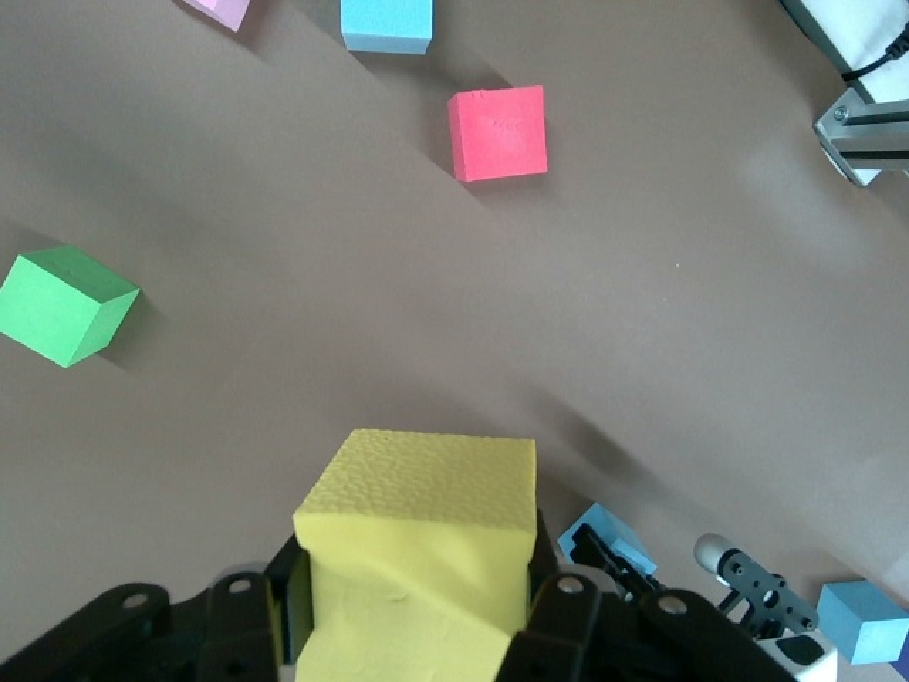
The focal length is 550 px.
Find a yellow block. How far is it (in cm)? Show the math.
Pixel: (415, 524)
Edge pixels: (311, 555), (530, 555)
Span in pixels = 530 - 311 = 219 px
Real span: about 5.2 cm
Depth = focal length * real span / span in pixels = 550 * 5.2 / 219 = 13.1 cm
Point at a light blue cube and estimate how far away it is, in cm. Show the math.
Pixel: (395, 27)
Edge pixels: (341, 26), (432, 26)
Span in pixels = 432 - 341 = 91 px
Real span: about 6.0 cm
Depth = focal length * real span / span in pixels = 550 * 6.0 / 91 = 36.3 cm
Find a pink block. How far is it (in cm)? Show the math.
Pixel: (497, 124)
Edge pixels: (495, 90), (501, 176)
Span in pixels = sqrt((501 - 495)^2 + (176 - 90)^2) = 86 px
Real span: about 5.9 cm
Depth = focal length * real span / span in pixels = 550 * 5.9 / 86 = 37.7 cm
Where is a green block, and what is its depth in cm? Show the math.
Pixel: (64, 304)
Edge pixels: (34, 349), (89, 256)
Span in pixels = sqrt((89 - 34)^2 + (349 - 256)^2) = 108 px
Real span: about 8.3 cm
Depth = focal length * real span / span in pixels = 550 * 8.3 / 108 = 42.3 cm
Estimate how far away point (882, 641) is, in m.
0.610
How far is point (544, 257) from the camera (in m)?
0.486
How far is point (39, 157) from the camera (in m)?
0.414
